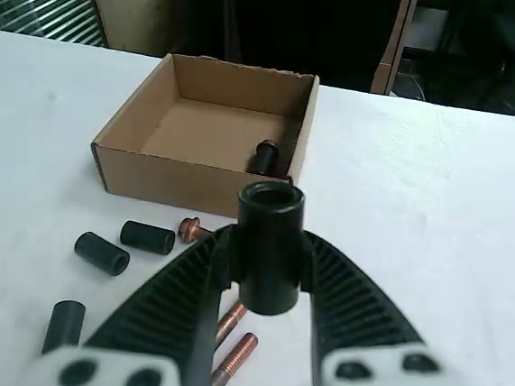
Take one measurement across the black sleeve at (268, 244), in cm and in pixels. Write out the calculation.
Actual size ≈ 4.3 cm
Edges: (268, 181), (268, 315)
Apparent size = 315 - 181 = 134 px
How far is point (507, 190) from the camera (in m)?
0.366
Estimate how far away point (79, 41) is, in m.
1.026
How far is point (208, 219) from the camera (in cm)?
31.9
